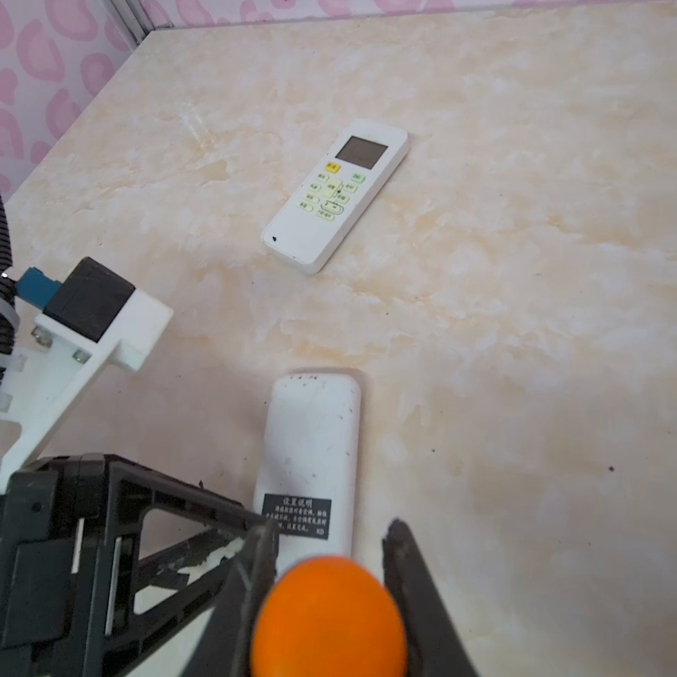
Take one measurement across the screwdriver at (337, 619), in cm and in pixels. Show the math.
True size ≈ 2.4 cm
Edge pixels: (257, 619), (401, 619)
Size in pixels = 401 - 257 = 144 px
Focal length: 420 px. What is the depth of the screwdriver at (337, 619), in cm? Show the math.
Depth = focal length * true size / size in pixels = 420 * 2.4 / 144 = 7.0 cm
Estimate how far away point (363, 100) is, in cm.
38.0
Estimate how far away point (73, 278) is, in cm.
18.1
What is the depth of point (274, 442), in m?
0.232
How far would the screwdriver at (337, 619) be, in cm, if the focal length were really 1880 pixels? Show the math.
Depth = focal length * true size / size in pixels = 1880 * 2.4 / 144 = 31.3 cm
